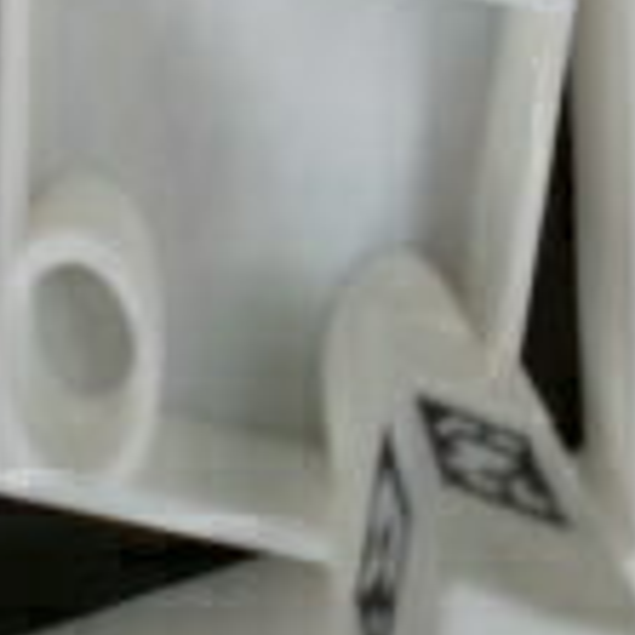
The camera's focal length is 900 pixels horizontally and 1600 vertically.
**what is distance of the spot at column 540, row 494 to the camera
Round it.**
about 6 inches

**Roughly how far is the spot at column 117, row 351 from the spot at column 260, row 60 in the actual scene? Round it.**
about 2 inches

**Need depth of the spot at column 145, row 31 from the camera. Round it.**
about 7 inches

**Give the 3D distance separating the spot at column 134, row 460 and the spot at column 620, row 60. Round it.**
about 4 inches

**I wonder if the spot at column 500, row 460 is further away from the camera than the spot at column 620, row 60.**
no

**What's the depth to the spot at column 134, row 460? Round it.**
about 7 inches

